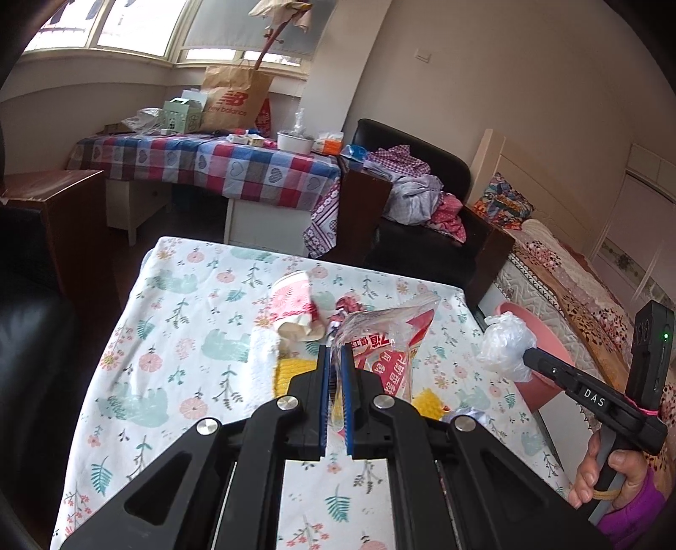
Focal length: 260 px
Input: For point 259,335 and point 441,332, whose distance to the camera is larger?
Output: Point 441,332.
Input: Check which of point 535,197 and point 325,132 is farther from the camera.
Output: Point 535,197.
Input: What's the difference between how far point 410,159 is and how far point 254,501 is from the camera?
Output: 4.1 feet.
